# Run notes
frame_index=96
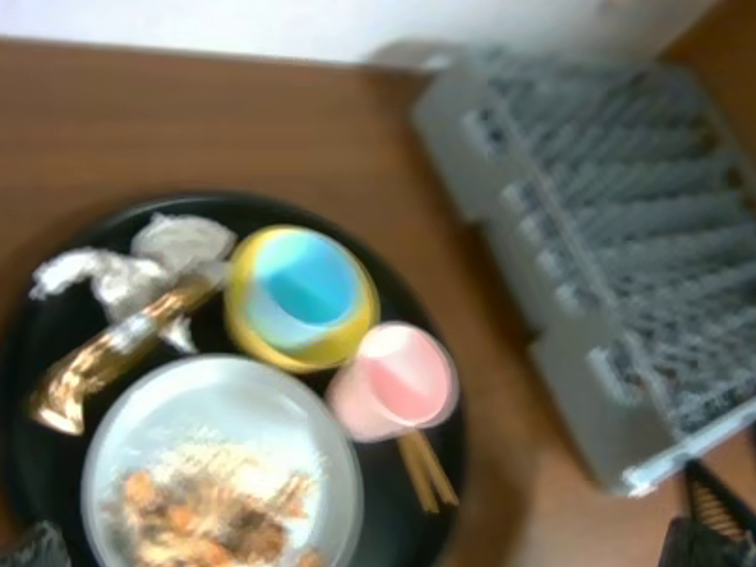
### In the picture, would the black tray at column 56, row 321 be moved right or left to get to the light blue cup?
right

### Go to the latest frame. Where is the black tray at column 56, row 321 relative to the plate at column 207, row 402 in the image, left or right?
left

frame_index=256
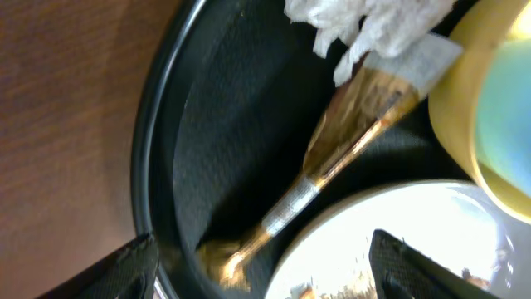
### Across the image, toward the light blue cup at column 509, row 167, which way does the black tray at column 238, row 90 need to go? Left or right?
right

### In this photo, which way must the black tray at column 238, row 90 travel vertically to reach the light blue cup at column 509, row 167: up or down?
down

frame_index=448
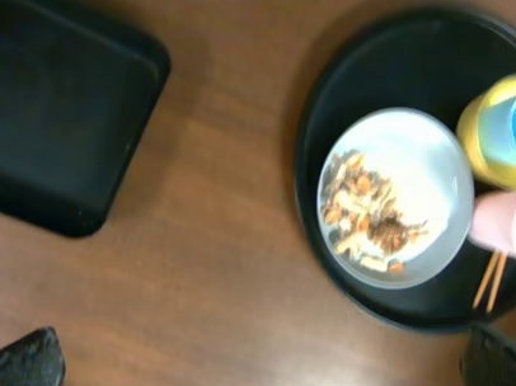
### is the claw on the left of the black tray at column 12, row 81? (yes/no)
no

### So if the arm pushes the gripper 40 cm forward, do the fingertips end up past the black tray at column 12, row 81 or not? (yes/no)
yes

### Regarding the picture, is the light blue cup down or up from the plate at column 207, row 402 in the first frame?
up

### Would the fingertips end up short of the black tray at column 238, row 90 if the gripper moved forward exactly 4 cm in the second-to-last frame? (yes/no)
yes

